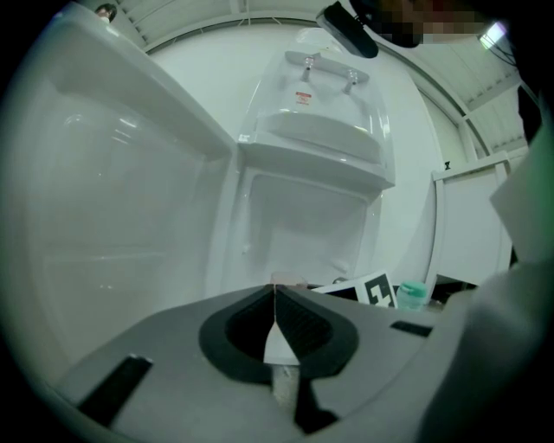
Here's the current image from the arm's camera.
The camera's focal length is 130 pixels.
What is the depth value of point 218,255? Measure in cm. No need to be exact.
Answer:
18 cm
So how far away from us is the white open cabinet seen at 303,216 in this picture? Measure in cm. No need to be exact.
Answer:
37 cm
How much distance separates the camera from point 341,118? Measure in cm. No need to be exact.
Answer:
22 cm
